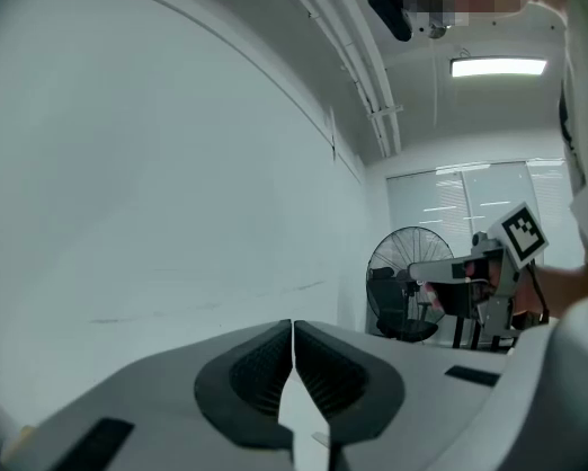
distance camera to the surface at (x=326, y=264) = 102.0 cm
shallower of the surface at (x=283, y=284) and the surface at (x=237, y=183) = the surface at (x=237, y=183)
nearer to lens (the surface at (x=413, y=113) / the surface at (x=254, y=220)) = the surface at (x=254, y=220)
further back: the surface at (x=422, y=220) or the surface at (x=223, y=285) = the surface at (x=422, y=220)
